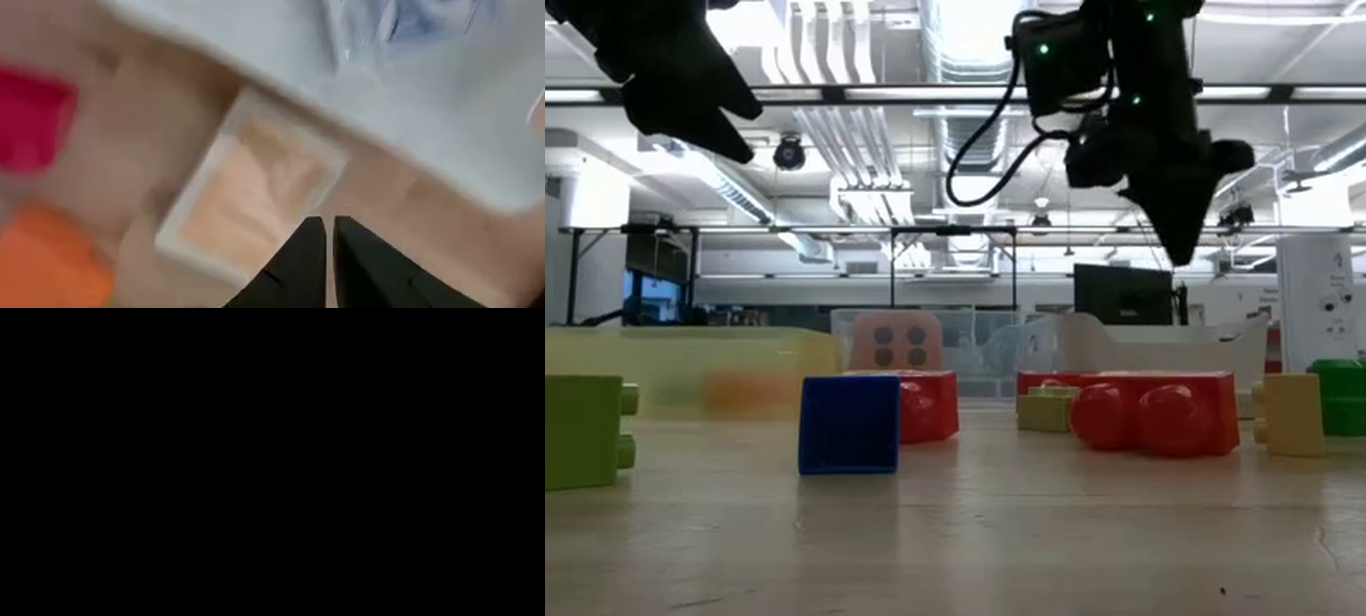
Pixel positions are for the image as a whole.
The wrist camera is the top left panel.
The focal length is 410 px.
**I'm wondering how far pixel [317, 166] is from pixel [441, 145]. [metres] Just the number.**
0.072

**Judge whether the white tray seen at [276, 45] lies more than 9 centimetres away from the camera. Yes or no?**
Yes.

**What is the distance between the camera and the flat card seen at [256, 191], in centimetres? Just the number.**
21.2

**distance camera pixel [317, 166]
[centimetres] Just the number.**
21.3

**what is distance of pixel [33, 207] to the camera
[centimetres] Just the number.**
20.7

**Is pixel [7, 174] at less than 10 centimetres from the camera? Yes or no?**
No.

